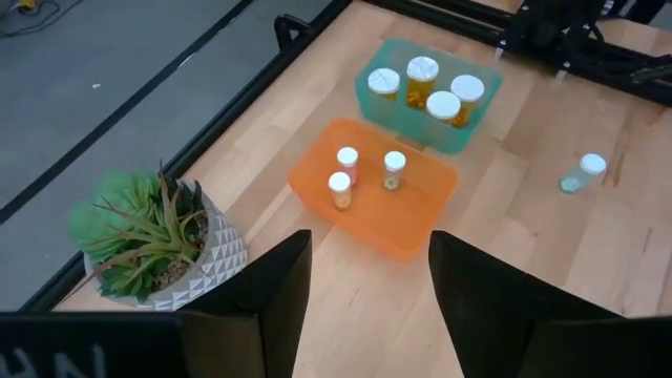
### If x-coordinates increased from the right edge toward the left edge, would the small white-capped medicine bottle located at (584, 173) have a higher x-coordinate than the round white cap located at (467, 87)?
no

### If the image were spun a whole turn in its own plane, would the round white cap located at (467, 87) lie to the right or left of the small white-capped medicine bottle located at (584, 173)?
left

